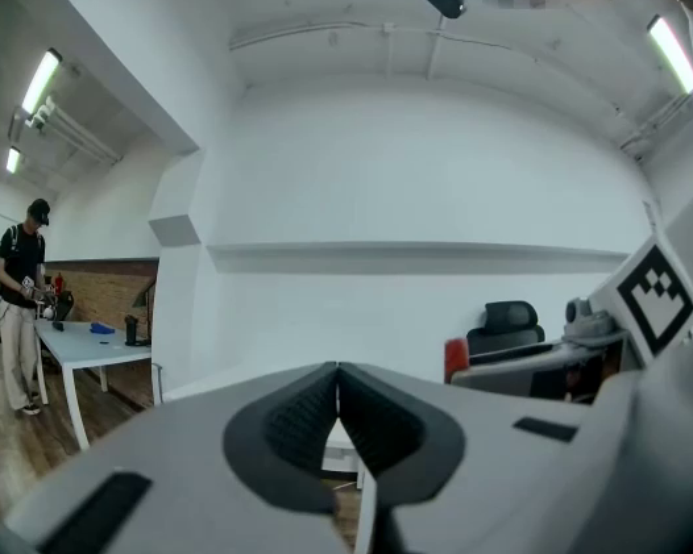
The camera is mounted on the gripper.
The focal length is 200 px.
Prompt: Looking at this photo, what's the depth of the spot at <461, 327> (cm)? Round it. Write numbers in words.
Response: one hundred six centimetres

Prompt: Looking at this photo, what's the depth of the spot at <343, 207> (cm)? Round it. Write numbers in words.
Response: one hundred four centimetres

Prompt: Looking at this photo, what's the depth of the spot at <345, 238> (cm)? Round it. Write numbers in words.
Response: one hundred one centimetres

Prompt: Looking at this photo, what's the depth of the spot at <480, 132> (cm)? Round it. Write numbers in words.
Response: one hundred eight centimetres

Prompt: Looking at this photo, what's the depth of the spot at <306, 86> (cm)? Round it. Write numbers in words.
Response: one hundred twenty-five centimetres

Prompt: Looking at this photo, what's the depth of the spot at <405, 274> (cm)? Round it. Write numbers in words.
Response: one hundred twelve centimetres

Prompt: Tell me how far into the scene the spot at <179, 371> sits, measured from the camera. Measure in cm. Round it. Write numbers in words.
Response: ninety-three centimetres

